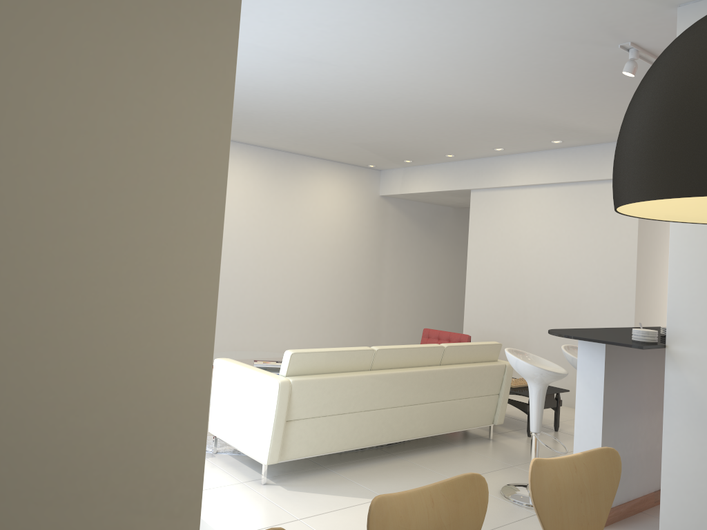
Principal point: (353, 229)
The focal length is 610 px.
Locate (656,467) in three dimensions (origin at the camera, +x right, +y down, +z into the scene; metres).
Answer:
(2.15, 1.69, 4.33)

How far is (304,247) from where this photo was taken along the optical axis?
9410 millimetres

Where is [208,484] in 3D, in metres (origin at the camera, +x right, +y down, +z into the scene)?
(-0.99, 1.73, 4.14)

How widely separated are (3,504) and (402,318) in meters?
9.20

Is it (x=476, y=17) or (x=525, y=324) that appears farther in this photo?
(x=525, y=324)

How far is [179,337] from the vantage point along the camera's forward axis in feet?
6.79

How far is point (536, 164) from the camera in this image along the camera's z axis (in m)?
8.01

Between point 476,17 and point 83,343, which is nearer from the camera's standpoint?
point 83,343

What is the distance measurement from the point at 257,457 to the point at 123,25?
10.5ft

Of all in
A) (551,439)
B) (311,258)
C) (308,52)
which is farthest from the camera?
(311,258)

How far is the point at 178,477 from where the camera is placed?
6.77ft

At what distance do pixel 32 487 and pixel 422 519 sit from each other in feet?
3.78

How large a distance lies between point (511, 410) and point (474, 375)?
2.02 m

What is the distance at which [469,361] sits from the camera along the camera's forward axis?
17.9ft

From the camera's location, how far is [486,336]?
8.49 meters

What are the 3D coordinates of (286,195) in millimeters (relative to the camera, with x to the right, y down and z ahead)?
(-1005, -502, 9221)

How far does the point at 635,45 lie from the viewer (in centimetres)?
423

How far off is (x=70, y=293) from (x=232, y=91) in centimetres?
88

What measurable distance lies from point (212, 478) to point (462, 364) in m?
2.28

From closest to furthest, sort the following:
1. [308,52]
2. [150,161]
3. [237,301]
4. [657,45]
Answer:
[150,161]
[657,45]
[308,52]
[237,301]

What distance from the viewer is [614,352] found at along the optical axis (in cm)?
397

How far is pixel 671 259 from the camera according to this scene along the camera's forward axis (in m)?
3.49

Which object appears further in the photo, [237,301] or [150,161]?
[237,301]
